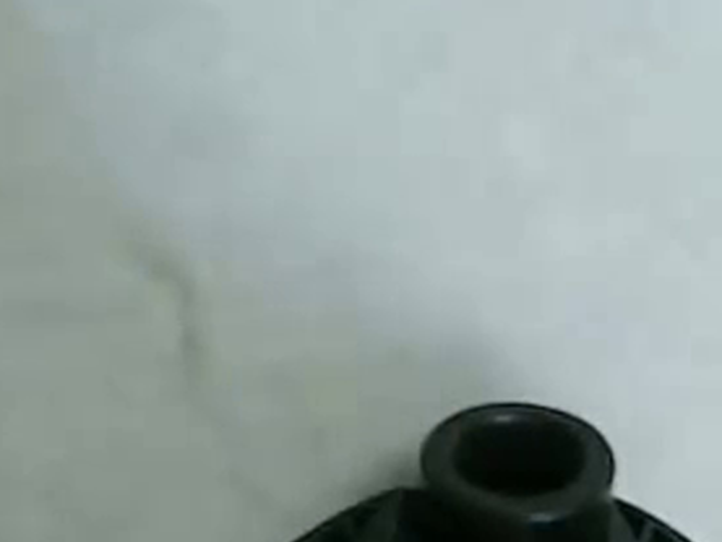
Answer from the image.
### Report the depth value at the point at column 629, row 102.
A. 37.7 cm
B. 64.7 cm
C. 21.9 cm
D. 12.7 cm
D

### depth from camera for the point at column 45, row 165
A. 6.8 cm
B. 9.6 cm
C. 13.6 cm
C

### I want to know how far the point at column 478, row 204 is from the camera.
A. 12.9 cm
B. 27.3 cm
A

